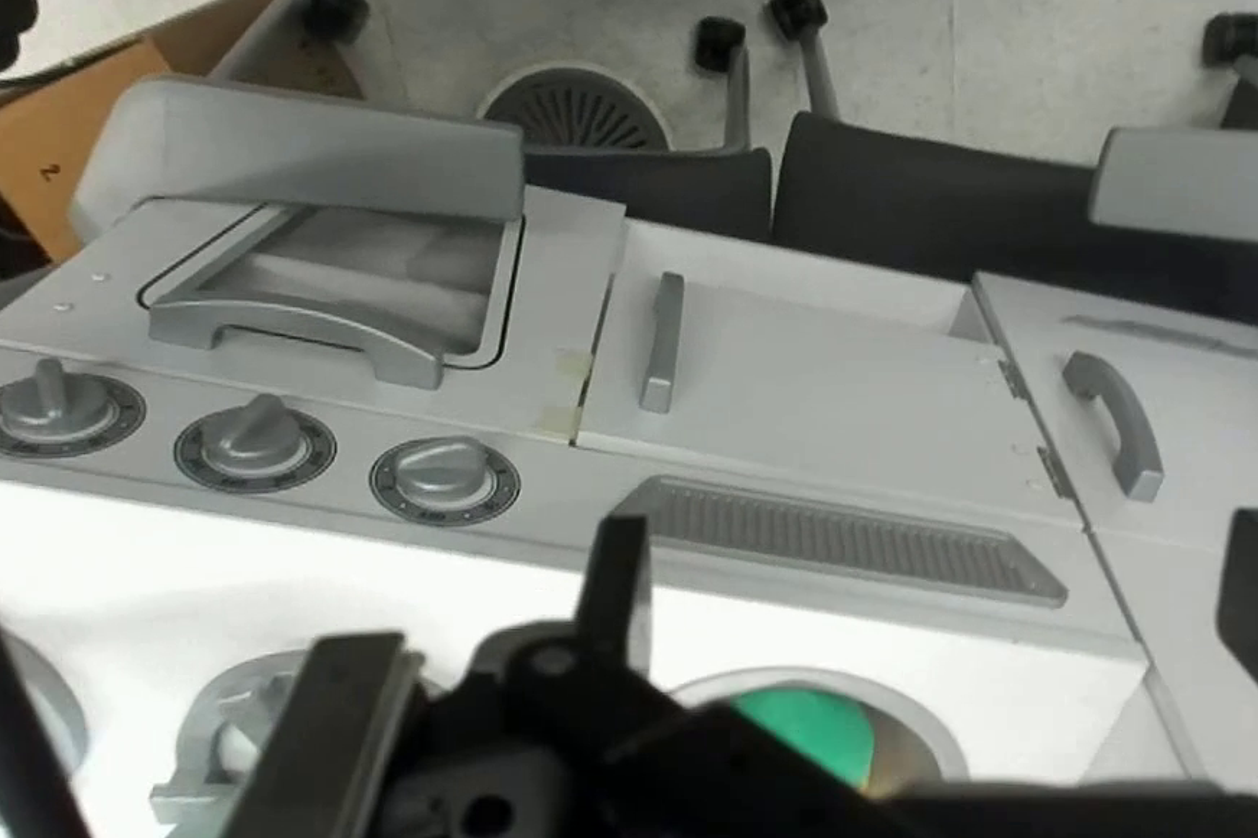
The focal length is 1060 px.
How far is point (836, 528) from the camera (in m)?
0.45
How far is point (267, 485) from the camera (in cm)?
39.8
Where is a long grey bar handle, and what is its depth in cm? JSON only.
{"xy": [403, 349], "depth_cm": 46.8}
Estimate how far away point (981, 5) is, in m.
1.16
